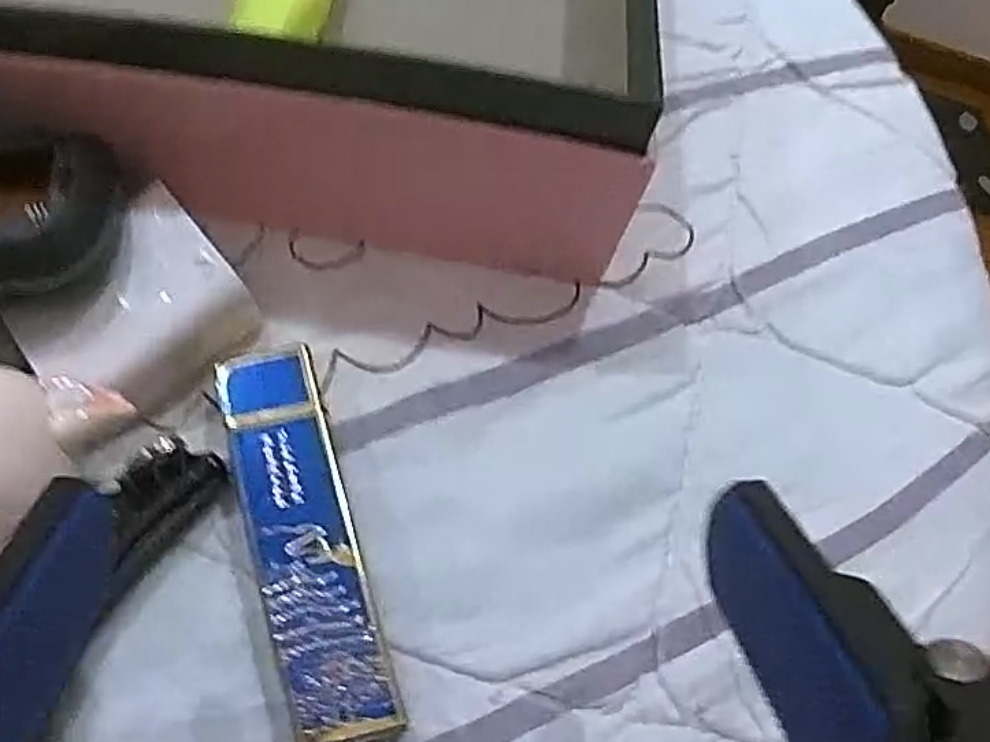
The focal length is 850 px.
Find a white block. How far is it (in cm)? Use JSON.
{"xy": [160, 316], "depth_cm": 16.9}
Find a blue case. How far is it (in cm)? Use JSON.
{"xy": [314, 563], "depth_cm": 14.8}
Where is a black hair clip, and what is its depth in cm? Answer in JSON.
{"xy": [147, 494], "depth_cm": 15.7}
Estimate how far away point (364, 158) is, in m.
0.18
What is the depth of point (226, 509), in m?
0.17
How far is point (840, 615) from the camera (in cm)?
7.4
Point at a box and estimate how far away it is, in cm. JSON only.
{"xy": [147, 125], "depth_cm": 18.0}
